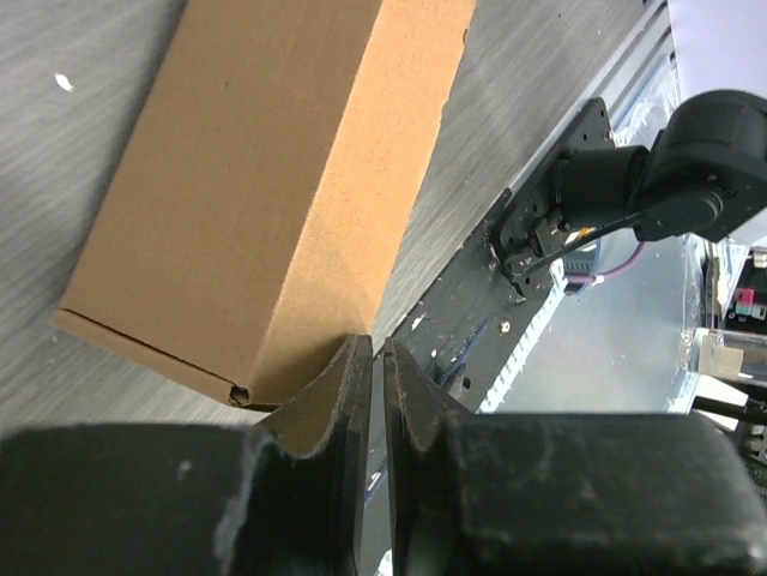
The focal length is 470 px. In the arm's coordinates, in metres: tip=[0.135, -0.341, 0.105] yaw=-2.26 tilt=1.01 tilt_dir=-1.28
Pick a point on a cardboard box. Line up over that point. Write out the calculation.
Cardboard box: at (243, 243)
Going straight down, the gripper lands at: (241, 316)
Gap right in the picture: about -0.036 m
Gap up in the picture: about 0.033 m
Picture right, in the arm's axes = (cos(yaw), sin(yaw)) = (cos(-2.26), sin(-2.26)) = (-0.636, -0.772)
Picture up, in the arm's axes = (-sin(yaw), cos(yaw)) = (0.772, -0.636)
Move = gap right * picture right + gap up * picture up = -0.036 * (-0.636, -0.772) + 0.033 * (0.772, -0.636) = (0.048, 0.007) m
Target = tip + move = (0.135, -0.341) + (0.048, 0.007) = (0.183, -0.334) m
Length of the move = sqrt(0.048^2 + 0.007^2) = 0.049 m
Lined up to begin with (within 0.02 m)? 0.049 >= 0.02, so no
